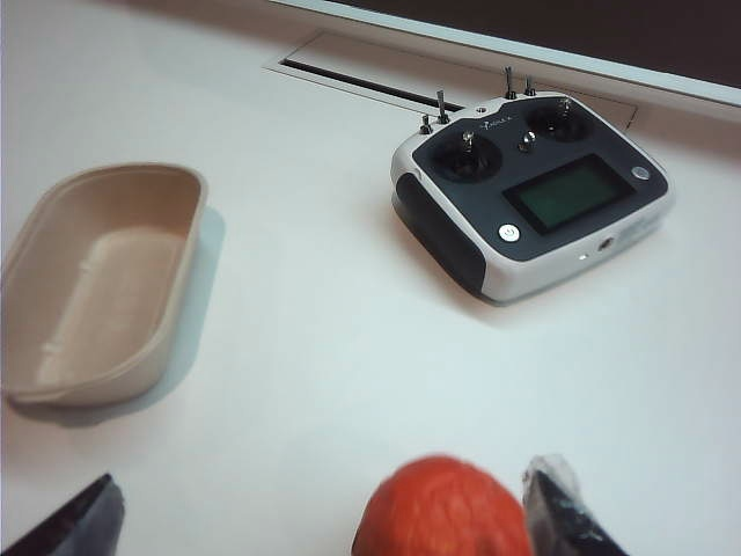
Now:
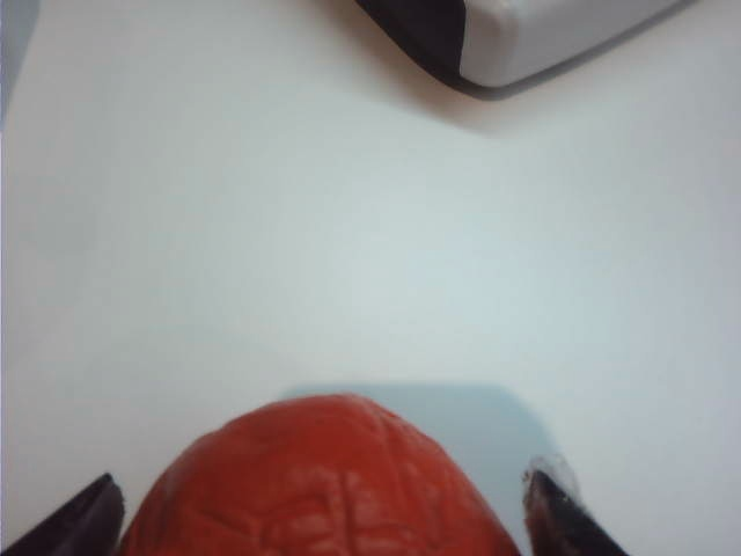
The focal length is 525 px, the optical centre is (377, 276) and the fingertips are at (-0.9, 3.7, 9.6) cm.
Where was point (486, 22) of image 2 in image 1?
[497, 272]
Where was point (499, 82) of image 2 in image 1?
[504, 298]
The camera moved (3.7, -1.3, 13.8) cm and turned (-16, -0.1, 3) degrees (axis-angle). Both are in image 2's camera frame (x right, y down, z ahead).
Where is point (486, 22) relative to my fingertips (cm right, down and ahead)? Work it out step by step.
In image 1: (497, 272)
Lens distortion: small
Without the rotation = (497, 272) rotated by (16, 0.1, -3) degrees = (499, 114)
Shift in y = 114 - 22 = 92 px
Pixels from centre = 114 - 276 = -162 px
Depth = (focal length * move down - pixels from centre * move ahead) / shift = (525 * (-1.3) - (-162) * 13.8) / 92 = (-682.5 - (-2235.6)) / 92 = 1553.1 / 92 = 16.9 cm
Right of the camera = (x - centre x) * depth / focal length = (486 - 377) * 16.9 / 525 = 3.5 cm
Down from the camera = (y - centre y) * depth / focal length = (22 - 276) * 16.9 / 525 = -8.2 cm
Offset = (right, down, depth) - fingertips = (3.5, -8.2, 16.9) - (-0.9, 3.7, 9.6) = (4.4, -11.9, 7.3) cm
If I closed now, would that point be between the fingertips? no
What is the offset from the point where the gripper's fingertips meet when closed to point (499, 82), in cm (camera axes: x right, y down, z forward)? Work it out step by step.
In image 1: (504, 298)
Lens distortion: small
Without the rotation = (504, 298) rotated by (16, 0.1, -3) degrees = (506, 142)
Shift in y = 142 - 82 = 60 px
Pixels from centre = 142 - 276 = -134 px
Depth = (focal length * move down - pixels from centre * move ahead) / shift = (525 * (-1.3) - (-134) * 13.8) / 60 = (-682.5 - (-1849.2)) / 60 = 1166.7 / 60 = 19.4 cm
Right of the camera = (x - centre x) * depth / focal length = (499 - 377) * 19.4 / 525 = 4.5 cm
Down from the camera = (y - centre y) * depth / focal length = (82 - 276) * 19.4 / 525 = -7.2 cm
Offset = (right, down, depth) - fingertips = (4.5, -7.2, 19.4) - (-0.9, 3.7, 9.6) = (5.4, -10.9, 9.8) cm
If I closed now, would that point be between the fingertips? no
